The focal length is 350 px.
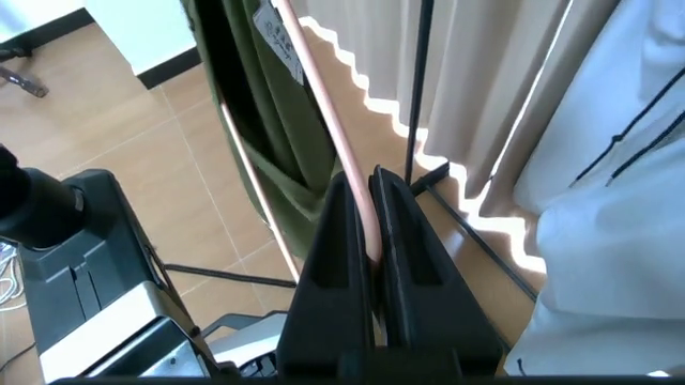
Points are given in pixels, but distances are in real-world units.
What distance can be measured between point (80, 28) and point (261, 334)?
227.9cm

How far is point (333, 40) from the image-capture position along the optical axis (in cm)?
136.0

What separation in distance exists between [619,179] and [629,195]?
2.3 centimetres

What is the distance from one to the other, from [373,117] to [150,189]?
96.8 centimetres

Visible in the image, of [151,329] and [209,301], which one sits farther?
[209,301]

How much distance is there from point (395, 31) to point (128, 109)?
1368 mm

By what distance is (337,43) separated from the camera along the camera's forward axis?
1353mm

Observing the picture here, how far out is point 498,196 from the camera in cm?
103.5

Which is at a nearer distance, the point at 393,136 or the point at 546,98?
the point at 546,98

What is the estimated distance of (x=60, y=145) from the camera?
1.655 m

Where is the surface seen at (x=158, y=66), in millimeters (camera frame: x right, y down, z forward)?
(-892, -620, 1692)

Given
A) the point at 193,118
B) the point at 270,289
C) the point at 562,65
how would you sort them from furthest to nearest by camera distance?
1. the point at 193,118
2. the point at 270,289
3. the point at 562,65

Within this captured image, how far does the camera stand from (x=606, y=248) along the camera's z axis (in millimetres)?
387

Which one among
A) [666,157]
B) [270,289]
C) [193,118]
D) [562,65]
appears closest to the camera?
[666,157]

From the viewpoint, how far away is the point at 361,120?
138.1cm

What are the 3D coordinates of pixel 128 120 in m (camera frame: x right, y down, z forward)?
(-1.014, -0.348, 1.650)

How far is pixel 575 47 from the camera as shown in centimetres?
53.0

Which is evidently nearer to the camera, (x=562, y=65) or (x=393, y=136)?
(x=562, y=65)

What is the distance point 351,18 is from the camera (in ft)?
3.712

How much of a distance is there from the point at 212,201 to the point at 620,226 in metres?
1.268

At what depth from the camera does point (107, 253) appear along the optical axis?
16.83 inches

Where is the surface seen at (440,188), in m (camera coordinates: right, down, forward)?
(0.349, -0.014, 1.209)

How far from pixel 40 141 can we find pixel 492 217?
2091 millimetres
